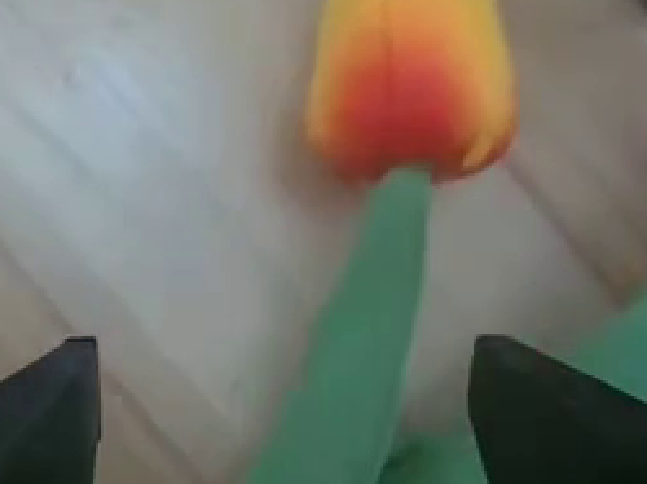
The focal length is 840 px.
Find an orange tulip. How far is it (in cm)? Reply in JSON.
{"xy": [415, 76], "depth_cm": 11.6}
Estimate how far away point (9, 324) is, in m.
0.130
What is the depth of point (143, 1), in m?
0.141
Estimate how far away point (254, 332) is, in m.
0.137
